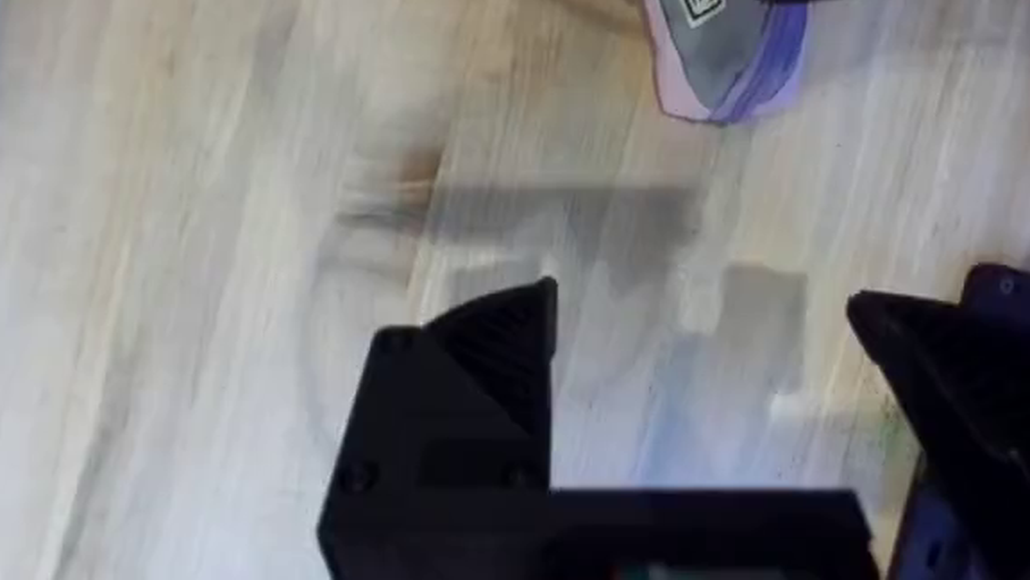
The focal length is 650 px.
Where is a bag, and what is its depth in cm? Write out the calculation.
Position in the image: (728, 36)
Opposite edges: (651, 34), (804, 11)
Size in pixels = √((804 − 651)² + (34 − 11)²) = 155 px
Actual size ≈ 7.3 cm
Depth = focal length × actual size ÷ size in pixels = 650 × 7.3 ÷ 155 = 30.6 cm
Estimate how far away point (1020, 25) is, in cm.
35.0
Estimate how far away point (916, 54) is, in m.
0.349
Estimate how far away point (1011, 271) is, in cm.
34.4
